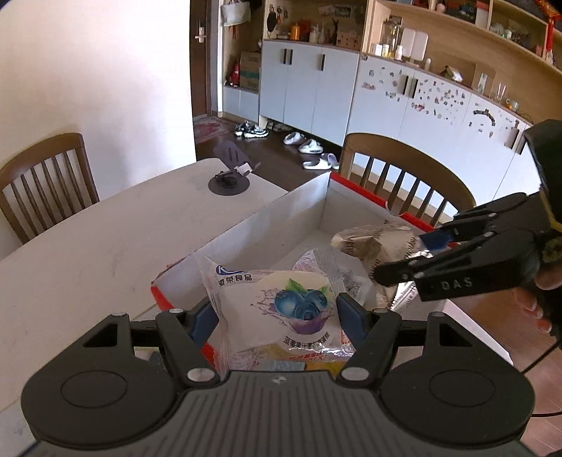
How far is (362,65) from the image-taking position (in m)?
1.537

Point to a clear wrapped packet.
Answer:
[330, 264]

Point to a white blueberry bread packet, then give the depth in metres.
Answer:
[281, 309], 0.127 metres

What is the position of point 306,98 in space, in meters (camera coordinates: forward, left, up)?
(2.022, -0.237, 1.147)

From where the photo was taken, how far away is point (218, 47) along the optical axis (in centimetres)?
228.4

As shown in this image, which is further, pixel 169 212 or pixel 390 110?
pixel 390 110

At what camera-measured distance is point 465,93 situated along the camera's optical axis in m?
1.148

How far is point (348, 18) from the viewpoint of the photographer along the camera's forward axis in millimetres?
1623

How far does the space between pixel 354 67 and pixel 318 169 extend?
879mm

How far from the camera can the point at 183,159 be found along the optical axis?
1.274 meters

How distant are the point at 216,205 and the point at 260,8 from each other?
8.932ft

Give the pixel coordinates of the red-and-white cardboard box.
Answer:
[267, 218]

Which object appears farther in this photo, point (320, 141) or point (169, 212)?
point (320, 141)

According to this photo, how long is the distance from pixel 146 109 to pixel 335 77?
1437mm

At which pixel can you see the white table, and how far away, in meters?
(88,253), 0.351 meters

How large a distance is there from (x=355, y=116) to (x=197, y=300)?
6.360ft

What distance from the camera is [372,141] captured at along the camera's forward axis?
72.7 centimetres

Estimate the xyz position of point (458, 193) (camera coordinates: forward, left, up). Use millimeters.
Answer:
(587, -488, 108)

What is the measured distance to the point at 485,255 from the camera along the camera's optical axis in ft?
0.382

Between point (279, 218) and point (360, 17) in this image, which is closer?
point (279, 218)

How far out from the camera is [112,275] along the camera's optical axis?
33.0 cm
